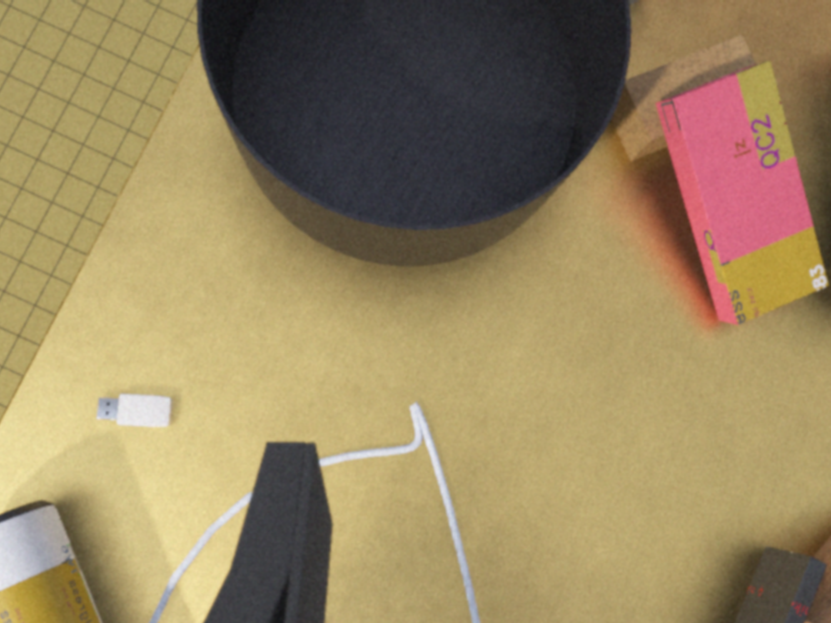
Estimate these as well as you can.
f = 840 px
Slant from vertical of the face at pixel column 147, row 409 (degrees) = 90
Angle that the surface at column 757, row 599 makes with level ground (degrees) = 90
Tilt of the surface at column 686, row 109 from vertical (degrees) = 72
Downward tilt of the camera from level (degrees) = 80
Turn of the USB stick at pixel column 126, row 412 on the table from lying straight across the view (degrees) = 3
